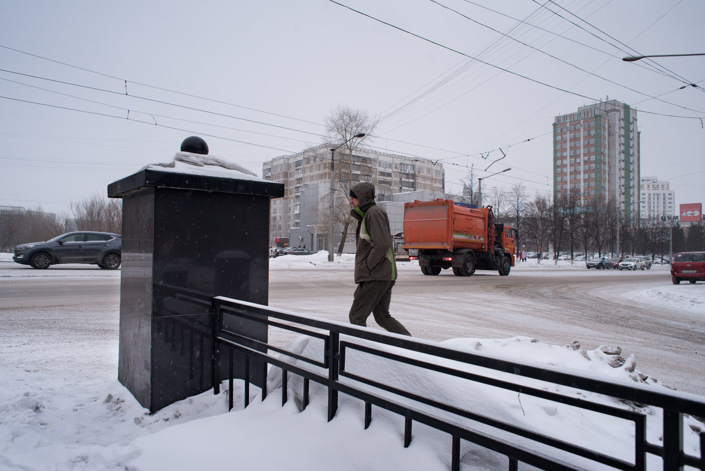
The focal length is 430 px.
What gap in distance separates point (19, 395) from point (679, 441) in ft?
12.7

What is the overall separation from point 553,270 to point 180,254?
34910mm

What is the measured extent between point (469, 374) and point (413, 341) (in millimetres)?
294

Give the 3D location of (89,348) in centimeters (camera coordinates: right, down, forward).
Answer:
(-306, 131, 504)

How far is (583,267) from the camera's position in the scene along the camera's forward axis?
153 ft

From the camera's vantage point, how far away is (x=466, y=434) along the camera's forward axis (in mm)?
1768

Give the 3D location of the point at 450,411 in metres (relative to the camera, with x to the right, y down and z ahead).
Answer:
(0.42, 0.75, 1.85)

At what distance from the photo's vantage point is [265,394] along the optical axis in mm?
2943

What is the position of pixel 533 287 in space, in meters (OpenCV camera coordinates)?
(6.84, 1.95, 16.34)

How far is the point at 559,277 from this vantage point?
2355 cm

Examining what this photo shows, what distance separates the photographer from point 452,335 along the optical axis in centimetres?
669

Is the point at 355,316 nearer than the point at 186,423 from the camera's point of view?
No

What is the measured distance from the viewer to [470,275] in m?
20.9

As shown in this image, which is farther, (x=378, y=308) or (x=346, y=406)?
(x=378, y=308)

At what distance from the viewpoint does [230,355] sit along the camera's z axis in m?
3.13

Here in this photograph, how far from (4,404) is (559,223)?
185 ft

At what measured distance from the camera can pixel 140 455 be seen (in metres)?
2.49

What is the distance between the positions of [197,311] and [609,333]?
7261mm

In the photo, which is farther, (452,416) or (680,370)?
(680,370)

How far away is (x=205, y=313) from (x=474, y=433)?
89.4 inches

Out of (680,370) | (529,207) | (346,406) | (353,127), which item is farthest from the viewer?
(529,207)

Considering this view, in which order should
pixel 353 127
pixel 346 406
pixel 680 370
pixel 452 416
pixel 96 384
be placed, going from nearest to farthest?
1. pixel 452 416
2. pixel 346 406
3. pixel 96 384
4. pixel 680 370
5. pixel 353 127

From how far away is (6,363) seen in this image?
415 centimetres
